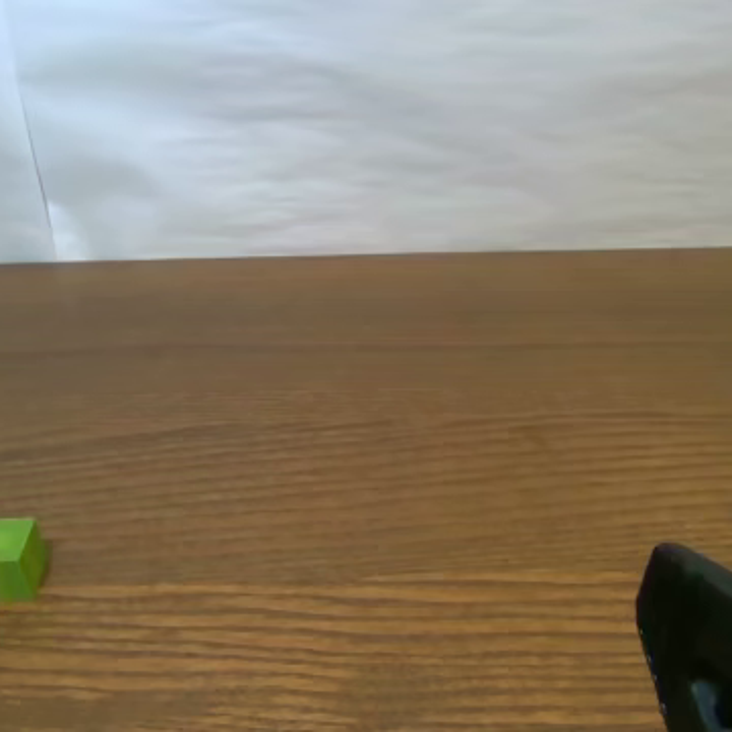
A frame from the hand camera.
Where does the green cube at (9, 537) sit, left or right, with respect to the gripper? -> left
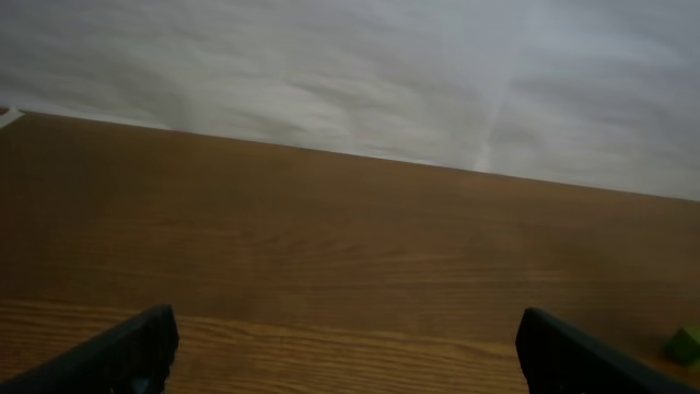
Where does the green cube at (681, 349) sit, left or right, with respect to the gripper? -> right
